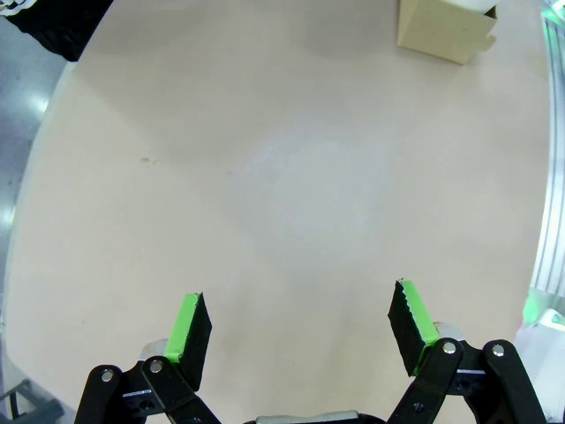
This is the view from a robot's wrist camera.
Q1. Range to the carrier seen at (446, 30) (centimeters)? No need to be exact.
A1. The carrier seen at (446, 30) sits about 25 cm away.

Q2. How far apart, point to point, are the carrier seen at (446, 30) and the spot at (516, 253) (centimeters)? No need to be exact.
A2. Looks like 24 cm.

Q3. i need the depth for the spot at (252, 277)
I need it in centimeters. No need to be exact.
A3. Estimated at 29 cm.

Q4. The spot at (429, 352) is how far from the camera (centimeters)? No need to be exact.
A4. 9 cm, roughly.

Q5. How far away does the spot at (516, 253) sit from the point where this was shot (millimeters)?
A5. It's 275 mm away.

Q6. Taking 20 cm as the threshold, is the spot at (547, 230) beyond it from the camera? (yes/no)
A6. yes

